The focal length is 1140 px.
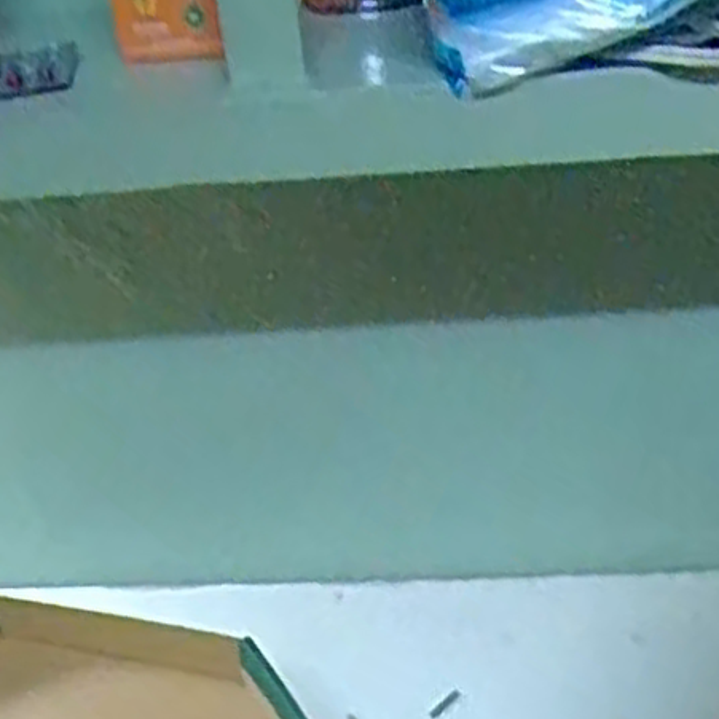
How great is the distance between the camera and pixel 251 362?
3.648 feet

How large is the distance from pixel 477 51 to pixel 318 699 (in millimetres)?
519

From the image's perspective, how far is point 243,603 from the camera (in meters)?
0.94

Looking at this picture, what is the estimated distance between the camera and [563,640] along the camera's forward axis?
0.90 metres

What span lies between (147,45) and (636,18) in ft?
0.85

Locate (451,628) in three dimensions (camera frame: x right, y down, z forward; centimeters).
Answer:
(7.2, 21.1, 90.3)

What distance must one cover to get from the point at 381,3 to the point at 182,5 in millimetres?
134

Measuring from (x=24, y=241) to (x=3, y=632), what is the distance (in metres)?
0.29

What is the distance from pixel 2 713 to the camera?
0.68 metres

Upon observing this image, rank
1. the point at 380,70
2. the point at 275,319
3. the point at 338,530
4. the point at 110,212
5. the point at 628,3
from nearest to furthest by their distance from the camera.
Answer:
1. the point at 628,3
2. the point at 380,70
3. the point at 110,212
4. the point at 275,319
5. the point at 338,530

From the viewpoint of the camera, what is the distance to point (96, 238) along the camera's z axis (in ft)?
2.93

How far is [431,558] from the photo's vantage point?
1225mm

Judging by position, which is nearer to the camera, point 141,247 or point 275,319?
point 141,247

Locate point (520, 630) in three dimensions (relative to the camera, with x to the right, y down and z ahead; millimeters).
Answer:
(126, 212, 901)

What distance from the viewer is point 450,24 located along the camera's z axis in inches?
20.66

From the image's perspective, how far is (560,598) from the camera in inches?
36.30

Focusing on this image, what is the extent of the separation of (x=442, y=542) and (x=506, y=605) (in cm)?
29.4

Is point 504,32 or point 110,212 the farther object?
point 110,212

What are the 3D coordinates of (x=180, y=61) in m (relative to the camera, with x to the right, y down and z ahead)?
(-0.097, -0.162, 0.618)

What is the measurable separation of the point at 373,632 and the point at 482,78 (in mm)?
508

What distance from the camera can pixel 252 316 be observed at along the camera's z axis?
106.1cm

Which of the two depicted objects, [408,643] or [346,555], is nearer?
[408,643]

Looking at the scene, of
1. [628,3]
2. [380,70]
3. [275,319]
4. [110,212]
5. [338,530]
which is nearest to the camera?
[628,3]
